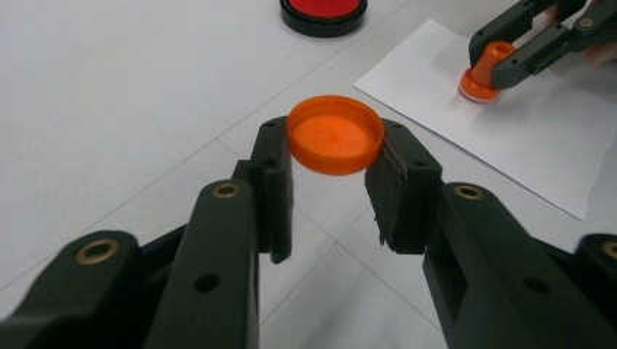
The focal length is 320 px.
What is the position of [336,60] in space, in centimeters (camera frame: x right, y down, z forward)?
(2.0, -8.2, 22.7)

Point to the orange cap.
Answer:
[335,134]

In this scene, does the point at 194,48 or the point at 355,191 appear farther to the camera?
the point at 194,48

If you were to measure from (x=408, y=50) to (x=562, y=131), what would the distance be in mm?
114

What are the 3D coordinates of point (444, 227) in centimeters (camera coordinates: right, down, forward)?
(3.3, 1.3, 7.6)

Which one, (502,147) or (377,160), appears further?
(502,147)

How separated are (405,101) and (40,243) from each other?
0.215m

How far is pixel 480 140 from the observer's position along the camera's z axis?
19.0 cm

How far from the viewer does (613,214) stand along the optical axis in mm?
166

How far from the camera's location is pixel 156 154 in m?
0.178

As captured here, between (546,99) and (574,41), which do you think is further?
(546,99)

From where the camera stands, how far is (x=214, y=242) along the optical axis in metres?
0.062

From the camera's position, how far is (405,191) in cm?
8.3

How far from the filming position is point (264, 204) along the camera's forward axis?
0.276 ft

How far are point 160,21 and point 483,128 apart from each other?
24.9 centimetres

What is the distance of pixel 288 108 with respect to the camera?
20.1 cm

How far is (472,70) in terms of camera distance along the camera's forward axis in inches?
8.05
